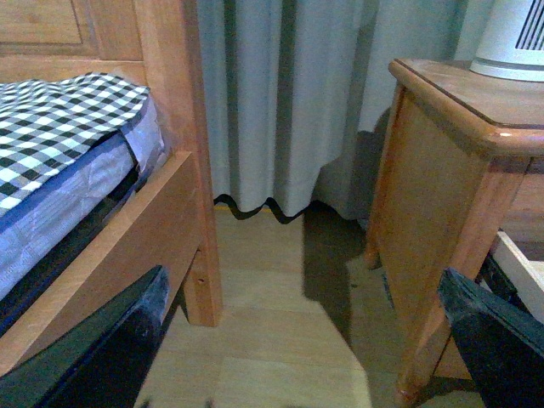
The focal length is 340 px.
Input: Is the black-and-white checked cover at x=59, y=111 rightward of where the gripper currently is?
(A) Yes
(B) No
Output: B
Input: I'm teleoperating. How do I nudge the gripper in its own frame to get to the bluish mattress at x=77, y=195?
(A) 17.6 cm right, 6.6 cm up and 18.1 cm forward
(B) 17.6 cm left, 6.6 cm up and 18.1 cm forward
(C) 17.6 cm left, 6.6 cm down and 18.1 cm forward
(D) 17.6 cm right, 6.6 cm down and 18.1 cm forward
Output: C
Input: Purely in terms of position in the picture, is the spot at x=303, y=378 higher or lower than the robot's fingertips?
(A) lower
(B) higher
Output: A
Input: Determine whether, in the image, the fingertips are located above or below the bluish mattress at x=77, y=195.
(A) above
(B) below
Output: B
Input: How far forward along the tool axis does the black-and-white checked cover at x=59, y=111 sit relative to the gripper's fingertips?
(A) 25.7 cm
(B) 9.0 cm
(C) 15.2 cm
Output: A
